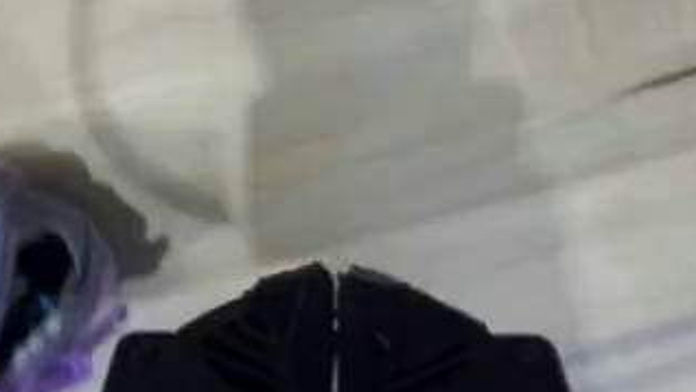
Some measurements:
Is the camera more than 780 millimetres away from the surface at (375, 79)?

No.

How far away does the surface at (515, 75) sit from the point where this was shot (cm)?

33 centimetres from the camera.

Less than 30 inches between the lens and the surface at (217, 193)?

Yes.

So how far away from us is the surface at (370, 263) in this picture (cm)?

34 centimetres, roughly.

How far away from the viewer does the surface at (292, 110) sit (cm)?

Somewhere near 32 centimetres.

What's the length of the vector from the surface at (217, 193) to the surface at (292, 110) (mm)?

~46 millimetres

